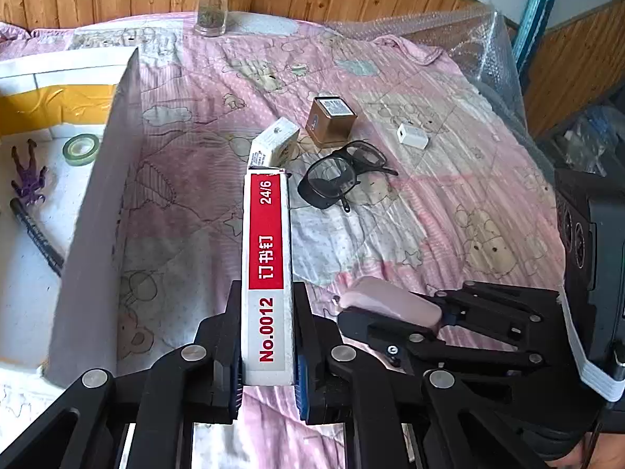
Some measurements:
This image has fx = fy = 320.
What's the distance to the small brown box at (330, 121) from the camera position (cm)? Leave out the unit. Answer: 38.9
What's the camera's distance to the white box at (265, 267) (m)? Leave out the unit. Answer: 0.093
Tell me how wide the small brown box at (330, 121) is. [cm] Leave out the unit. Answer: 5.8
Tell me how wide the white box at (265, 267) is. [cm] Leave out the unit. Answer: 1.4
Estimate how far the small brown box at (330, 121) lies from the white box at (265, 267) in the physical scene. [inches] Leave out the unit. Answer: 13.0
